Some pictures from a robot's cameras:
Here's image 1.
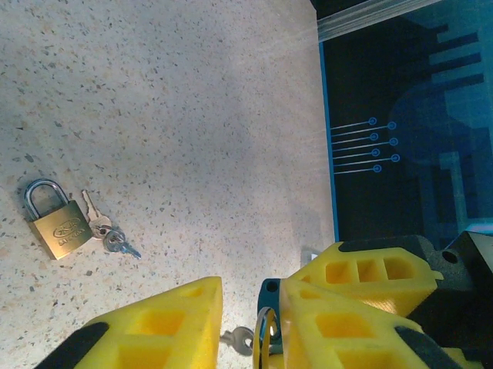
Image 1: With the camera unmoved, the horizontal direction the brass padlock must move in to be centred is right.
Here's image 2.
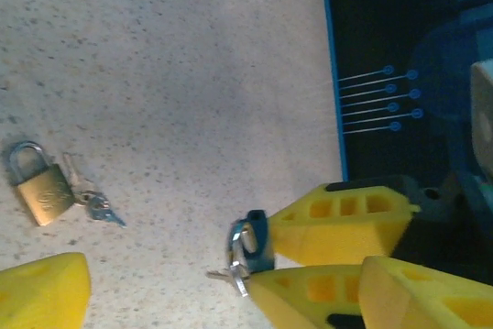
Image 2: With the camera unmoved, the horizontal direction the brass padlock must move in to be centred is right.
